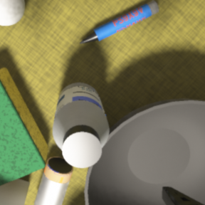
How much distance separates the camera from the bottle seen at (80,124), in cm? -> 19.5 centimeters
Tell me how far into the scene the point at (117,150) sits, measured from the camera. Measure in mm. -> 305 millimeters
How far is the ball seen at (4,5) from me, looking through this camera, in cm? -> 20.6 centimeters
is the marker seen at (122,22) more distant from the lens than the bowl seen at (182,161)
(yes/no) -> no
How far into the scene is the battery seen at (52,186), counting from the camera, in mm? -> 283 millimeters
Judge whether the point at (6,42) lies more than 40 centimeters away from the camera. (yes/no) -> no
